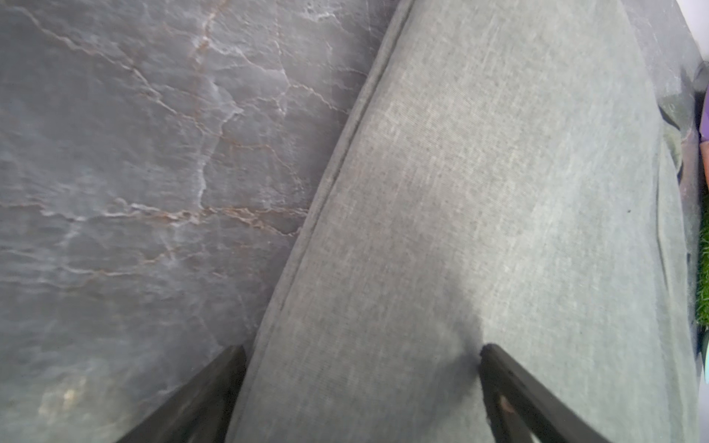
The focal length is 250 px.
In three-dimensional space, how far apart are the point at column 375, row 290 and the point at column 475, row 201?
It comes to 50 mm.
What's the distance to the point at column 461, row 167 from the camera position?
Close to 95 mm.
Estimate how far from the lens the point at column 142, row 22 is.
Estimated at 90 mm.
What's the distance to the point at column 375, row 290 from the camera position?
It's 95 mm away.
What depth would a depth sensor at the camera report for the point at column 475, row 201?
It's about 96 mm away.
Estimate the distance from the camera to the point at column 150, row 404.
92 mm from the camera.
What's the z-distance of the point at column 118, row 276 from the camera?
Depth: 88 mm.
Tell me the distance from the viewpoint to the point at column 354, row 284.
Somewhere near 94 mm.
